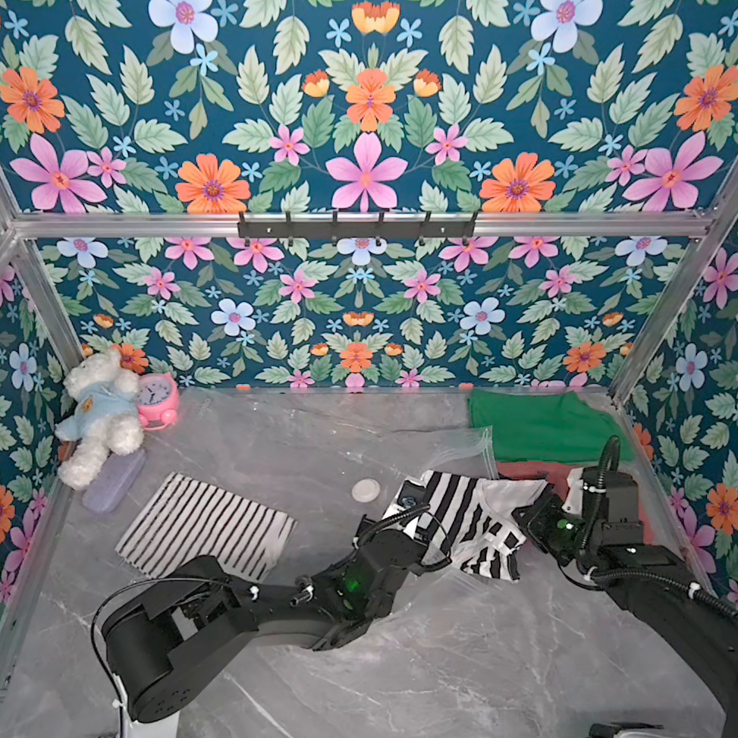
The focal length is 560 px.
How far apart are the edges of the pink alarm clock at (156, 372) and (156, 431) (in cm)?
13.7
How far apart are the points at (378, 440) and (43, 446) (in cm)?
66.9
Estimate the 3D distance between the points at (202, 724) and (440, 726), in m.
0.347
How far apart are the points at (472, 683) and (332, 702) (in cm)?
21.4
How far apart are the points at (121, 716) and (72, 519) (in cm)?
56.1
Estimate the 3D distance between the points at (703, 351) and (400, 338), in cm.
55.4
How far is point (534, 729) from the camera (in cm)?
80.5
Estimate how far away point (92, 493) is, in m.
1.025
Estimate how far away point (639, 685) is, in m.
0.837
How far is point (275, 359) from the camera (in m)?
1.190
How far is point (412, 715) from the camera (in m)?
0.815
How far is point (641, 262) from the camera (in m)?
1.028
